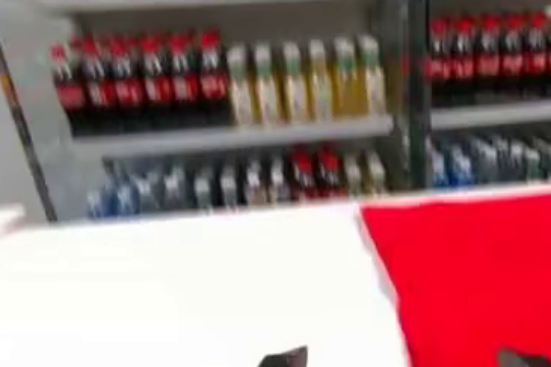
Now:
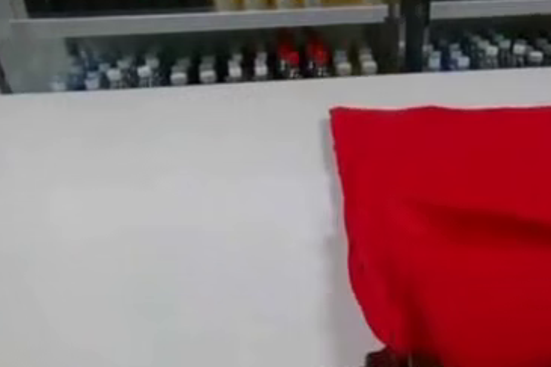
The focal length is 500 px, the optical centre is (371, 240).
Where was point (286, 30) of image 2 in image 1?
[301, 144]
